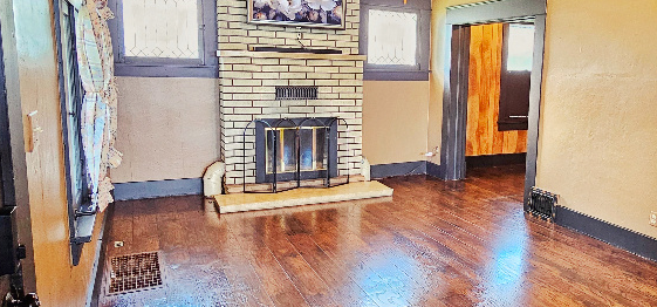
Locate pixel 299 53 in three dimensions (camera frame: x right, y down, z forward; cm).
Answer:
(-27, -103, 519)

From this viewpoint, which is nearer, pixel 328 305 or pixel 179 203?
pixel 328 305

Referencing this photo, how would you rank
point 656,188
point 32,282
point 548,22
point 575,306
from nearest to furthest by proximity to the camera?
1. point 32,282
2. point 575,306
3. point 656,188
4. point 548,22

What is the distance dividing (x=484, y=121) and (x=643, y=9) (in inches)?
134

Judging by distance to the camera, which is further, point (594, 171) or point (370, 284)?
point (594, 171)

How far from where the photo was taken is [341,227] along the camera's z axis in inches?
167

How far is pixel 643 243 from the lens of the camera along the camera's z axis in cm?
340

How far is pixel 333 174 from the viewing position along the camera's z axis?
18.1ft

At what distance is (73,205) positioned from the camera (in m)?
2.39

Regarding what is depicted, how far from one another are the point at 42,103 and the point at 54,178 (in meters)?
0.31

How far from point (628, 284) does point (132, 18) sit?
469 centimetres

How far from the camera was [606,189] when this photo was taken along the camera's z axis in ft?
12.1

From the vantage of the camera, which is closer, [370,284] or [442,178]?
[370,284]

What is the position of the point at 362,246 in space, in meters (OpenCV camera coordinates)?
(0.28, 0.70, 3.81)

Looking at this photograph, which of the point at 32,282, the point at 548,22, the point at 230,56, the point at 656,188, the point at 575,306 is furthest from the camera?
the point at 230,56

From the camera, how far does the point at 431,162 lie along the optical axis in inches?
245

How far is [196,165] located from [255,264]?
2.10 meters

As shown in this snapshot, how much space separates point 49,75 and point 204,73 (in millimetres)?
3187

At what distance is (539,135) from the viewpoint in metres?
4.30

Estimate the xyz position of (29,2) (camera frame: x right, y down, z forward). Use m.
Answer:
(-0.91, -0.47, 1.69)

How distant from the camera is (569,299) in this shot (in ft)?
9.36

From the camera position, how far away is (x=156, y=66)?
16.5 ft

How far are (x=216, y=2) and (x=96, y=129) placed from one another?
9.15 ft
